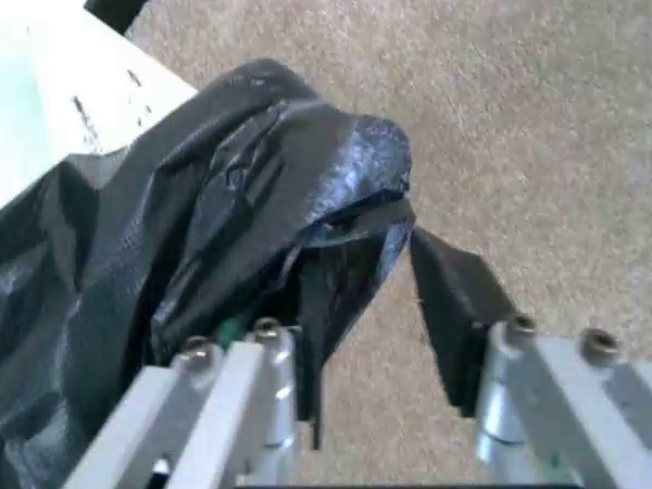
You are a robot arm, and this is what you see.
Q: Distance from point <189, 38> to point <519, 201>?
[a] 39.0 centimeters
[b] 84.2 centimeters
[c] 181.5 centimeters
A: [a] 39.0 centimeters
Q: Distance from point <559, 167> to point <498, 20>?
[a] 6.6 centimeters
[b] 10.8 centimeters
[c] 17.6 centimeters
A: [b] 10.8 centimeters
Q: Distance from point <268, 22> to point <643, 130>?
[a] 126.3 centimeters
[b] 34.8 centimeters
[c] 66.3 centimeters
[d] 18.3 centimeters
A: [b] 34.8 centimeters
Q: Point <559, 167> vs point <189, 38>, which is nearer the lens?
[a] point <559, 167>
[b] point <189, 38>
A: [a] point <559, 167>
Q: So how far away from us is point <643, 130> in this picture?
[a] 45.4 centimeters
[b] 26.7 centimeters
A: [b] 26.7 centimeters
